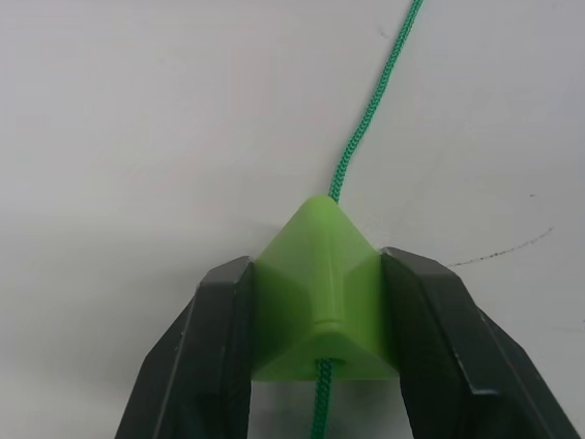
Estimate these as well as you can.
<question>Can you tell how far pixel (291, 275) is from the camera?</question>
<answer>8.2 cm from the camera.</answer>
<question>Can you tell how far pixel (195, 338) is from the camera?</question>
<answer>6.3 cm from the camera.</answer>
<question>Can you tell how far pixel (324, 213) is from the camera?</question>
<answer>8.5 cm from the camera.</answer>
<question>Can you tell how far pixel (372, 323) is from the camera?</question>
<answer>7.8 cm from the camera.</answer>
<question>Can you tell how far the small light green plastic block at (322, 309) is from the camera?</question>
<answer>7.1 cm from the camera.</answer>
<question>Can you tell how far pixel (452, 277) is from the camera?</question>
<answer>7.4 cm from the camera.</answer>
